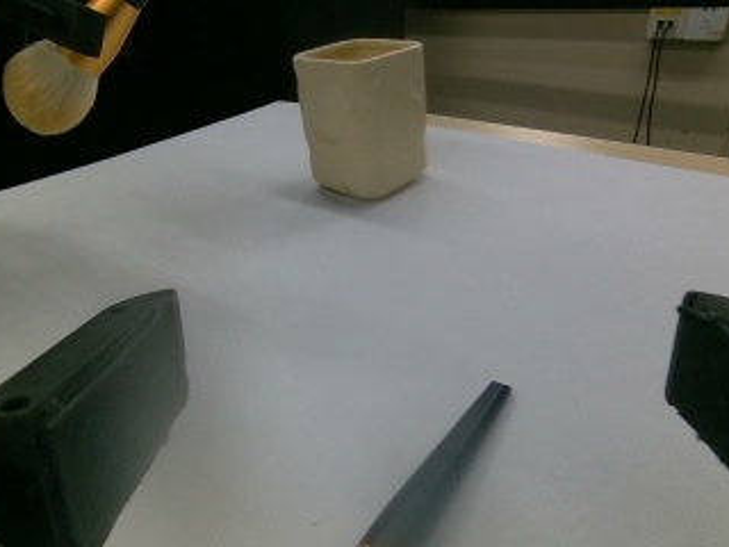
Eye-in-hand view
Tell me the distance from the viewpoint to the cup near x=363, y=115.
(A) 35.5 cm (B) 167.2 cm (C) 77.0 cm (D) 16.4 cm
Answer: (A)
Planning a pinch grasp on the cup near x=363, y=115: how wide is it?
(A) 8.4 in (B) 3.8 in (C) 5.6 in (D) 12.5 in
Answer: (B)
